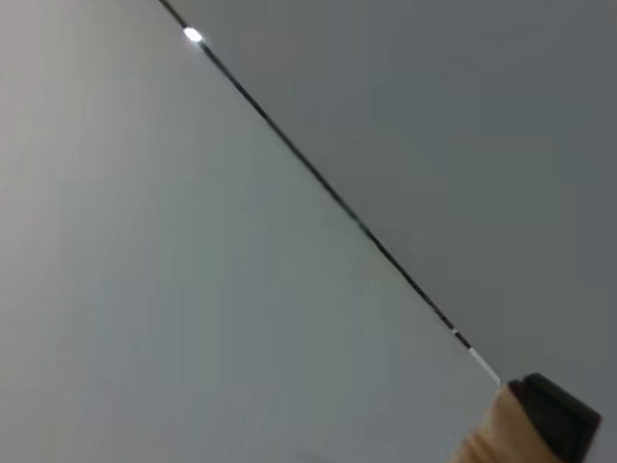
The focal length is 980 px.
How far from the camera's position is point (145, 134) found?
906 millimetres

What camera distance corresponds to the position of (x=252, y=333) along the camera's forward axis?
83.2 cm

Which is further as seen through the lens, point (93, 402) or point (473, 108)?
point (93, 402)

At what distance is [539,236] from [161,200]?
1.160ft

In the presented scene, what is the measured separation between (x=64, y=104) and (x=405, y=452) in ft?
1.423

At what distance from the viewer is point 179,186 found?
88.6cm

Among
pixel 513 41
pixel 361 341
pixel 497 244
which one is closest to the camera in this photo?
pixel 513 41

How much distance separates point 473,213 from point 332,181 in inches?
7.02

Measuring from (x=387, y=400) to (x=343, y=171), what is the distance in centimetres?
20.0

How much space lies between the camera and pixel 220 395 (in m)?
0.808

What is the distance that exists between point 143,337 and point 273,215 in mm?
157

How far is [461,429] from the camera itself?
0.809 m

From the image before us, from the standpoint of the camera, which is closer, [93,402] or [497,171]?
[497,171]

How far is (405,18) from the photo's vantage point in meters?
0.673

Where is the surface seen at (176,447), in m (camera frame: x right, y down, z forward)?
(-0.105, 0.172, 0.789)

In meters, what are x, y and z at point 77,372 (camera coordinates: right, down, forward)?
(-0.186, 0.114, 0.809)

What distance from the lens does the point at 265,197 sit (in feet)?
2.912

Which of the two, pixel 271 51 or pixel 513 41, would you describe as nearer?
pixel 513 41

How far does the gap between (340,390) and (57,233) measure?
0.903ft

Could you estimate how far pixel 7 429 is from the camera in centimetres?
78.7

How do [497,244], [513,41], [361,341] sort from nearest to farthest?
1. [513,41]
2. [497,244]
3. [361,341]

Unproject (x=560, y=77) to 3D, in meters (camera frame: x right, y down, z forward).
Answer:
(0.151, -0.093, 0.585)

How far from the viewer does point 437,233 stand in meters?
0.780
